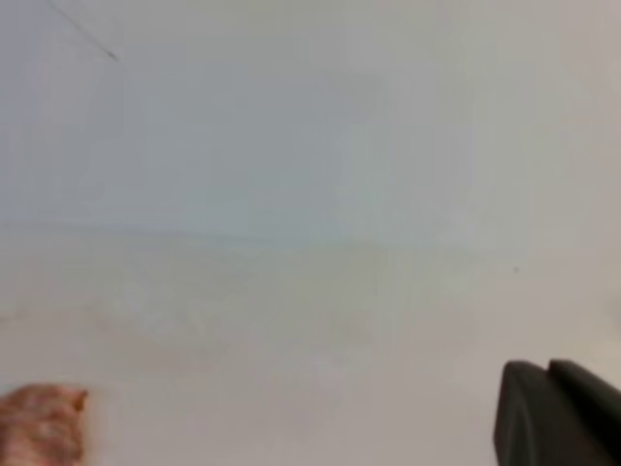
How far off is pixel (50, 385) from whoever took this picture? Round it. Write numbers in words.
forty-six centimetres

How far is pixel (460, 50) to pixel (74, 217)? Round it. Write numbers in words.
forty-one centimetres

Need depth of pixel (74, 217) from the camera. Round it. Write numbers in words.
sixty-two centimetres

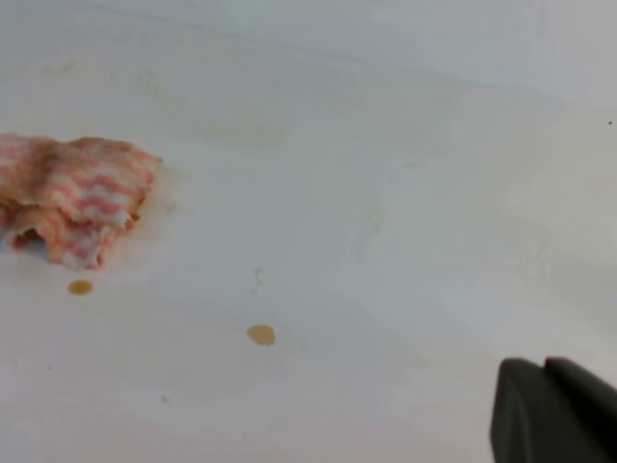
How far off is pixel (275, 219) from whoever took this picture? Round it. Write numbers in words.
thirty-seven centimetres

How far is pixel (257, 254) to pixel (509, 136)? Round it. Write numbers in words.
twenty-eight centimetres

Need depth of pixel (272, 406) from the camera. Round it. Write numbers in words.
twenty-seven centimetres

